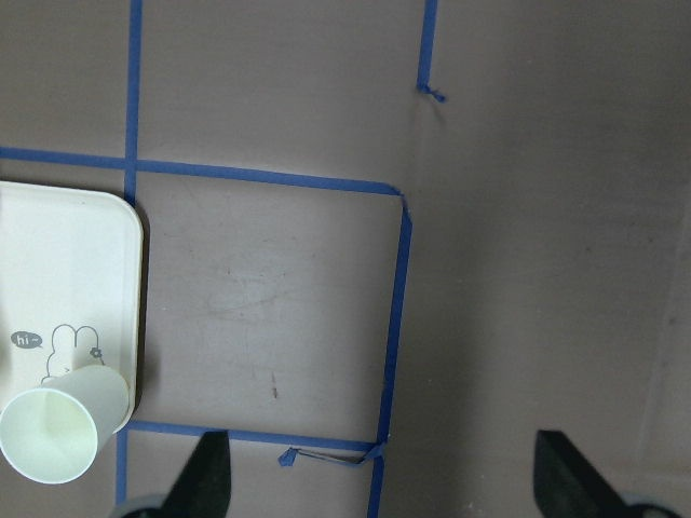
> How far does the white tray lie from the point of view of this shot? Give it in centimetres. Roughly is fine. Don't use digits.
forty-four centimetres
